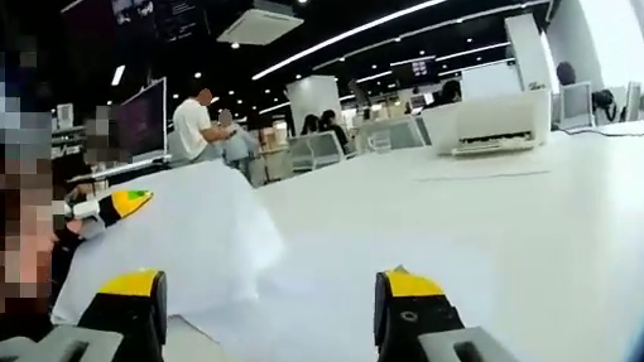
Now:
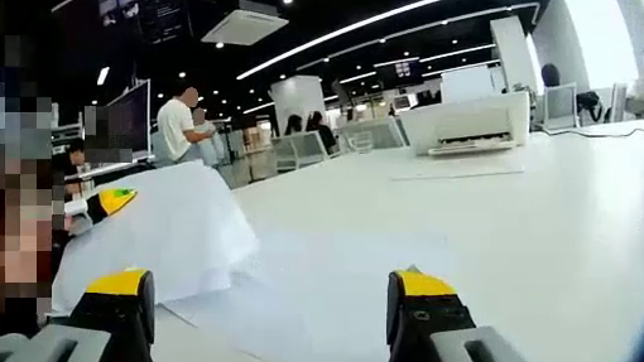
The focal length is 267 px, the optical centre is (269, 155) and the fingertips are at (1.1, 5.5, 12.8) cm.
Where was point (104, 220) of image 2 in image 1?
[117, 222]
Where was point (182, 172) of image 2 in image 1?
[200, 171]
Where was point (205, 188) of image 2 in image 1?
[225, 189]
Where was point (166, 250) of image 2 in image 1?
[183, 254]
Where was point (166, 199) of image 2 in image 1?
[183, 200]
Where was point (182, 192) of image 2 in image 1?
[201, 192]
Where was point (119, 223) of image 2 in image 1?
[133, 226]
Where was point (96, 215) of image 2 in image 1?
[109, 217]
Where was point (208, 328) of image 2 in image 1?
[230, 343]
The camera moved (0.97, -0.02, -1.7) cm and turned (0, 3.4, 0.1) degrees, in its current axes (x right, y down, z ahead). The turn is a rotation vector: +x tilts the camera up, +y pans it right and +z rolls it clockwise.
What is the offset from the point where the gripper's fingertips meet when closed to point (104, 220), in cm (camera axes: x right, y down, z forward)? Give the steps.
In image 1: (117, 222)
Lens distortion: too large to triangulate
Estimated depth ≈ 26.7 cm
Right of the camera ≈ -19.7 cm
Down from the camera ≈ 7.7 cm
Offset = (right, down, depth) − fingertips = (-19.7, 7.7, 26.7) − (1.1, 5.5, 12.8) = (-20.8, 2.2, 13.9) cm
Would the fingertips close on that exact spot? no
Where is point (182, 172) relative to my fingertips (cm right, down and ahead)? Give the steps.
In image 1: (200, 171)
Lens distortion: small
Without the rotation = (200, 171) rotated by (0, -3.4, -0.1) degrees = (183, 171)
Disparity in x = 183 − 182 = 1 px, too small to triangulate
Estimated depth ≈ 34.1 cm
Right of the camera ≈ -11.6 cm
Down from the camera ≈ 2.2 cm
Offset = (right, down, depth) − fingertips = (-11.6, 2.2, 34.1) − (1.1, 5.5, 12.8) = (-12.7, -3.3, 21.3) cm
Would the fingertips close on that exact spot? no
